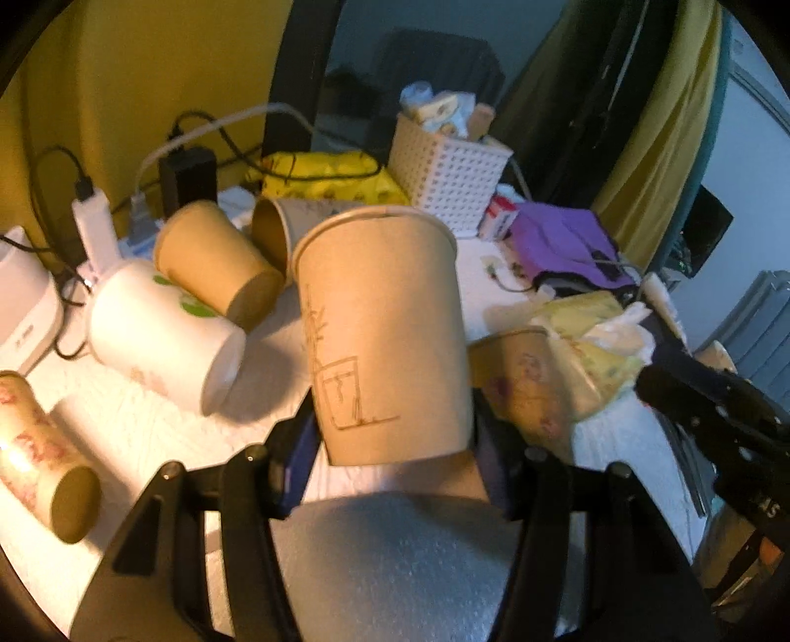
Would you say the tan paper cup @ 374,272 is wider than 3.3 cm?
Yes

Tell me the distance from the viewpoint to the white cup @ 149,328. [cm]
Approximately 11.1 cm

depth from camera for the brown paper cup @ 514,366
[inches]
Approximately 5.7 in

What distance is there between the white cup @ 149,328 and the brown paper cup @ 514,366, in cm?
Approximately 18.3 cm

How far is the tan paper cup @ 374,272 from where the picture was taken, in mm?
Approximately 97 mm

